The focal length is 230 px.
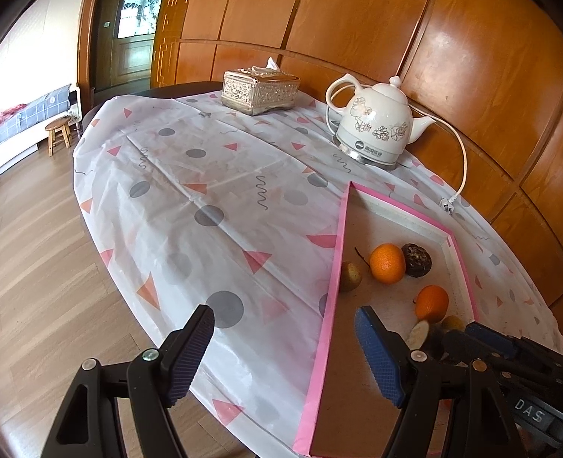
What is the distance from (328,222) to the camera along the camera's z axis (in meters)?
0.269

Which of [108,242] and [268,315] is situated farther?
[108,242]

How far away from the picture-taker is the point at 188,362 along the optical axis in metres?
0.074

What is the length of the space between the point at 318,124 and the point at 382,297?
17.81 inches

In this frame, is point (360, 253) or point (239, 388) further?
point (360, 253)

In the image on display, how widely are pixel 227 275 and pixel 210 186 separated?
125 mm

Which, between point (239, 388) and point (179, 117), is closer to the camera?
point (239, 388)

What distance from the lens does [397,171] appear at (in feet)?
1.486

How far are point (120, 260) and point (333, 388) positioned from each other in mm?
225

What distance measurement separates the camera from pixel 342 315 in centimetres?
18.1

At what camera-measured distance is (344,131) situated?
0.432 m

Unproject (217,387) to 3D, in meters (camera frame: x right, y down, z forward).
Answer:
(-0.049, 0.117, 0.139)

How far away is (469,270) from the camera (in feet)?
0.941

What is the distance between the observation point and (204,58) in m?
0.803

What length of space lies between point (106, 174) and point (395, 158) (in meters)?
0.522

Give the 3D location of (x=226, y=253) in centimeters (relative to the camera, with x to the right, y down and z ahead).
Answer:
(-4.9, 2.1, 20.2)

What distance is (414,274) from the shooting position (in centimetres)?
22.6

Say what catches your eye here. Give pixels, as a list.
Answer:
- wooden floor (34, 266)
